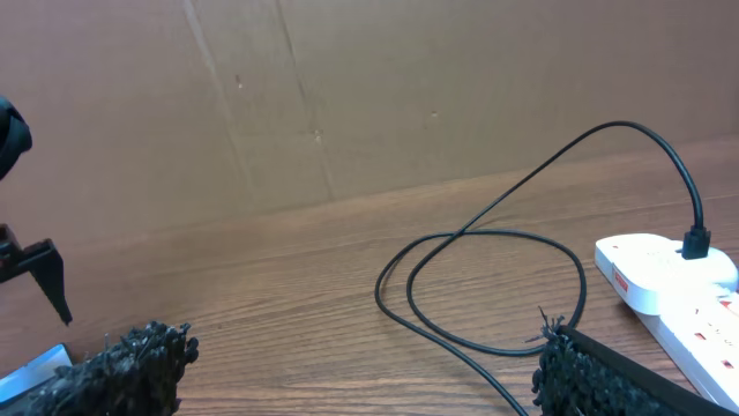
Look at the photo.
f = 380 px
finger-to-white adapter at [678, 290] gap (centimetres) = 26.9
